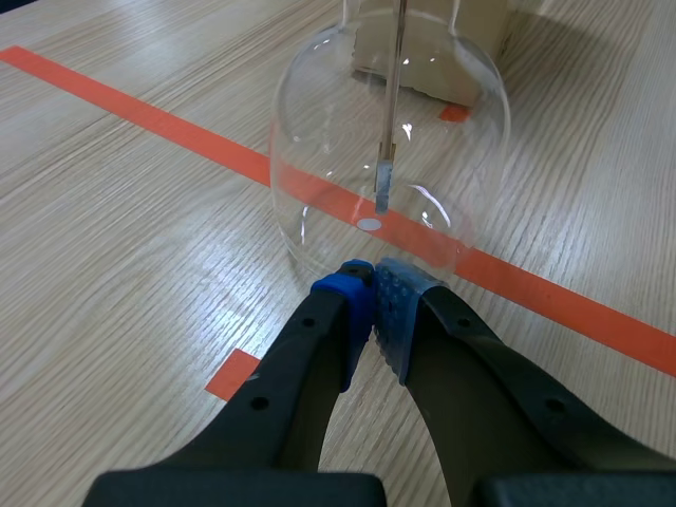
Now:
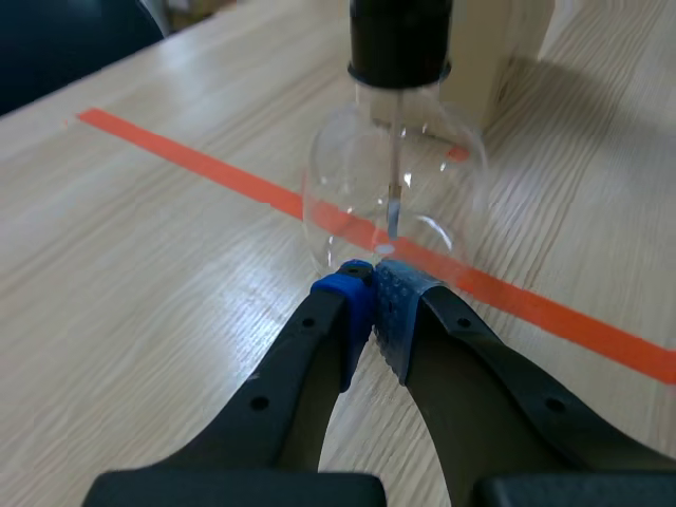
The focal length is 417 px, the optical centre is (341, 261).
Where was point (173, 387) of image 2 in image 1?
[100, 396]
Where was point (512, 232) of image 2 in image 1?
[518, 208]
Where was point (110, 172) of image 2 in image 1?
[33, 123]
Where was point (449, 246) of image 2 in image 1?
[447, 222]
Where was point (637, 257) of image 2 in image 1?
[660, 239]
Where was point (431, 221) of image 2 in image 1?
[425, 191]
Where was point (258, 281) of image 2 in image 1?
[213, 261]
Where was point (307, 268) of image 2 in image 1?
[275, 246]
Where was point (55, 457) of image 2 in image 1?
out of view
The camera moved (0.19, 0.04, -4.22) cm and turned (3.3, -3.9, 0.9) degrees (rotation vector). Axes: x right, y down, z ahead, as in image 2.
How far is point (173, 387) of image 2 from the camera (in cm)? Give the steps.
Same point in image 1: (100, 396)
Lens distortion: small
Without the rotation = (100, 396) rotated by (-3.3, 3.9, -0.9) degrees = (134, 421)
Shift in x = 134 - 173 = -39 px
Pixels from centre = 134 - 341 = -207 px
Depth = (focal length * move right - pixels from centre * move ahead) / shift = (417 * 0.19 - (-207) * (-4.22)) / (-39) = (79.23 - 873.54) / (-39) = -794.31 / (-39) = 20.4 cm
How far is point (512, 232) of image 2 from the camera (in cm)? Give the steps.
Same point in image 1: (518, 208)
Lens distortion: small
Without the rotation = (518, 208) rotated by (-3.3, 3.9, -0.9) degrees = (551, 228)
Shift in x = 551 - 512 = 39 px
Pixels from centre = 551 - 341 = 210 px
Depth = (focal length * move right - pixels from centre * move ahead) / shift = (417 * 0.19 - 210 * (-4.22)) / 39 = (79.23 - (-886.2)) / 39 = 965.43 / 39 = 24.8 cm
